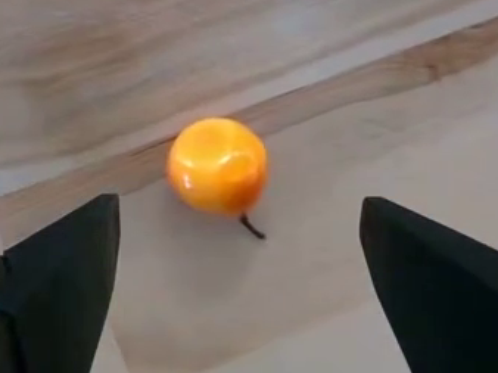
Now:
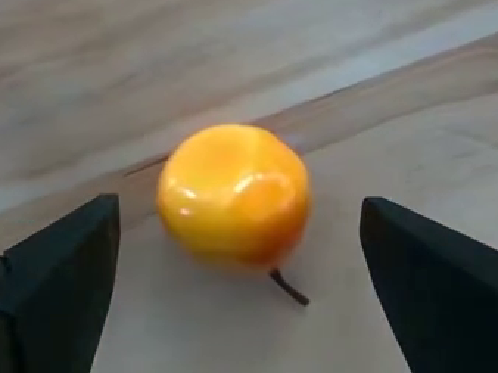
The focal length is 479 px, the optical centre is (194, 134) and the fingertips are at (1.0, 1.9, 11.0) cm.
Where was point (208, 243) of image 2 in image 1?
[200, 197]
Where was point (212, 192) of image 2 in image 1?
[204, 163]
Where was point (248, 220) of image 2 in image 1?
[227, 182]
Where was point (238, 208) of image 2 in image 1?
[222, 174]
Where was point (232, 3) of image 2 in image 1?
[214, 31]
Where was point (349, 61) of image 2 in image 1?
[296, 72]
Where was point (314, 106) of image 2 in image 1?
[271, 104]
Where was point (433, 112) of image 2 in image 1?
[351, 107]
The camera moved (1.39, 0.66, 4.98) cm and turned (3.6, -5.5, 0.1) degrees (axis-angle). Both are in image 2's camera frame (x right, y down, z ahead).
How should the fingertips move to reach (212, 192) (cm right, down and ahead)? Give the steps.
Match in image 1: (204, 163)
Lens distortion: small
Corrected for the turn = (204, 163) rotated by (-3.6, 5.5, -0.1) degrees = (251, 194)
Shift in x = 251 − 212 = 39 px
Pixels from centre = 251 − 194 = 57 px
Depth = (focal length × move right − pixels from centre × move ahead) ÷ shift = (479 × 1.39 − 57 × 4.98) ÷ 39 = (665.81 − 283.86) ÷ 39 = 381.95 ÷ 39 = 9.8 cm
Right of the camera = (x − centre x) × depth ÷ focal length = (212 − 194) × 9.8 ÷ 479 = 0.4 cm
Down from the camera = (y − centre y) × depth ÷ focal length = (192 − 134) × 9.8 ÷ 479 = 1.2 cm
Offset = (right, down, depth) − fingertips = (0.4, 1.2, 9.8) − (1.0, 1.9, 11.0) = (-0.6, -0.7, -1.2) cm
If I closed now, would that point be between the fingertips? maybe
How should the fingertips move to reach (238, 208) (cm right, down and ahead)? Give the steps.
Match in image 1: (222, 174)
Lens distortion: small
Corrected for the turn = (222, 174) rotated by (-3.6, 5.5, -0.1) degrees = (269, 205)
Shift in x = 269 − 238 = 31 px
Pixels from centre = 269 − 194 = 75 px
Depth = (focal length × move right − pixels from centre × move ahead) ÷ shift = (479 × 1.39 − 75 × 4.98) ÷ 31 = (665.81 − 373.5) ÷ 31 = 292.31 ÷ 31 = 9.4 cm
Right of the camera = (x − centre x) × depth ÷ focal length = (238 − 194) × 9.4 ÷ 479 = 0.9 cm
Down from the camera = (y − centre y) × depth ÷ focal length = (208 − 134) × 9.4 ÷ 479 = 1.5 cm
Offset = (right, down, depth) − fingertips = (0.9, 1.5, 9.4) − (1.0, 1.9, 11.0) = (-0.1, -0.4, -1.6) cm
If I closed now, would that point be between the fingertips? yes
